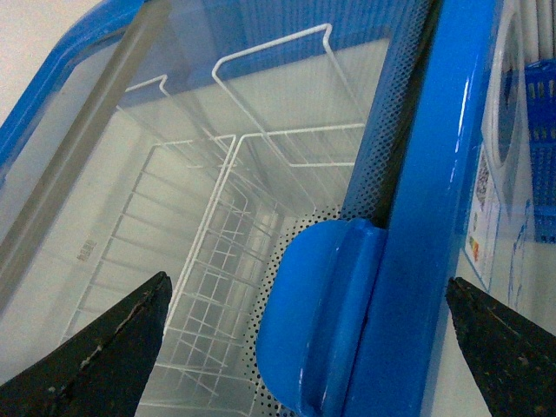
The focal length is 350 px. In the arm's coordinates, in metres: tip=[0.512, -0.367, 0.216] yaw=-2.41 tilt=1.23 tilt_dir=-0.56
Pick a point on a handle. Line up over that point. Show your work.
Handle: pixel (318, 321)
Going straight down, the gripper lands at: (357, 316)
Gap right in the image ≈ -0.011 m
Gap up in the image ≈ -0.002 m
Image right, in the arm's axes = (cos(yaw), sin(yaw)) = (cos(-2.41), sin(-2.41)) = (-0.744, -0.668)
Image up, in the arm's axes = (-sin(yaw), cos(yaw)) = (0.668, -0.744)
Move = gap right × image right + gap up × image up = -0.011 × (-0.744, -0.668) + (-0.002) × (0.668, -0.744) = (0.007, 0.009) m
New position = tip + move = (0.512, -0.367) + (0.007, 0.009) = (0.519, -0.358) m
Distance to move = √(0.007² + 0.009²) = 0.011 m
Already lined up (within 0.02 m)? 0.011 < 0.02, so yes
